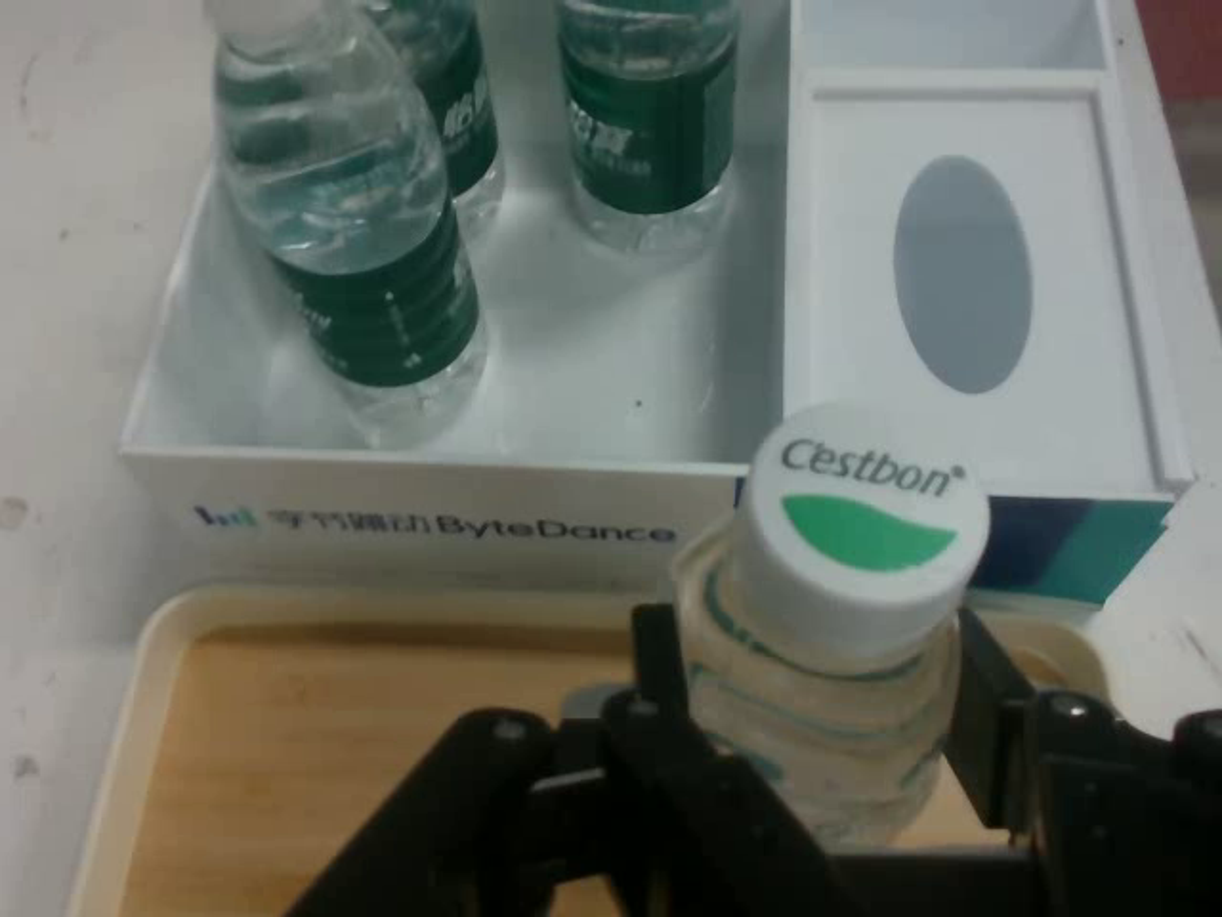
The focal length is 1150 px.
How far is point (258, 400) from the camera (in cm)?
42.6
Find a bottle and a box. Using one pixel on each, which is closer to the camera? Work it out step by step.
Bottle: pixel (821, 600), depth ≈ 14.2 cm
Box: pixel (638, 381), depth ≈ 42.6 cm
Depths: 14.2 < 42.6
Answer: bottle
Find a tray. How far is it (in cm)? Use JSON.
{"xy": [281, 705], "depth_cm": 37.3}
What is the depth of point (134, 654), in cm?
36.9
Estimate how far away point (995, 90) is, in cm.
38.2
